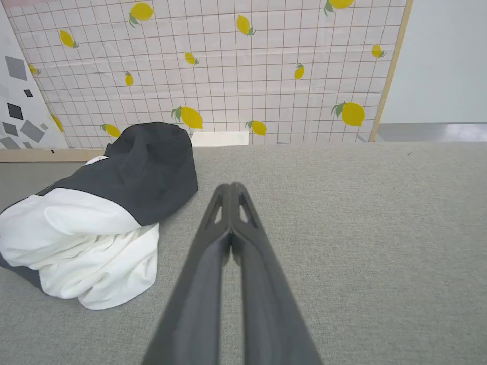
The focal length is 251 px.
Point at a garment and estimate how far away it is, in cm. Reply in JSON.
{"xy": [99, 217], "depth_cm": 22.4}
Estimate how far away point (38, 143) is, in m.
1.05
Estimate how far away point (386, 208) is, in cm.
29.3
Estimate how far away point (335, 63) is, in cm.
76.2
